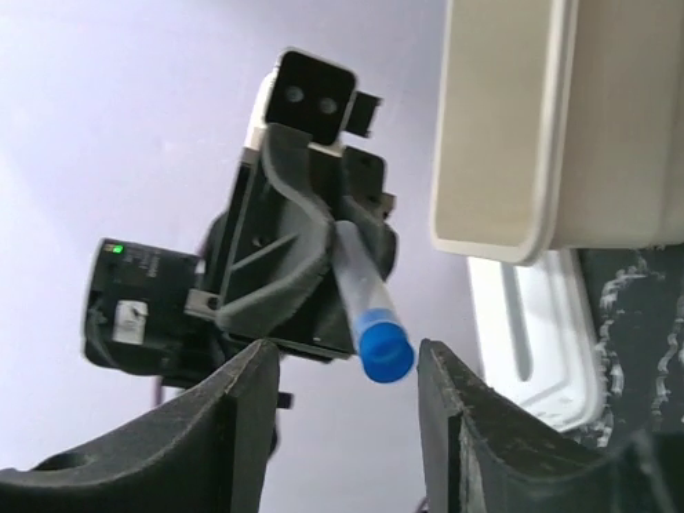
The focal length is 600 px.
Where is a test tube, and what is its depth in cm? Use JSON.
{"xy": [385, 350], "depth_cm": 13.9}
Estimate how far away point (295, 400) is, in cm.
81.8
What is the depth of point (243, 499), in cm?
10.4
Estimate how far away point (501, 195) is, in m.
0.56
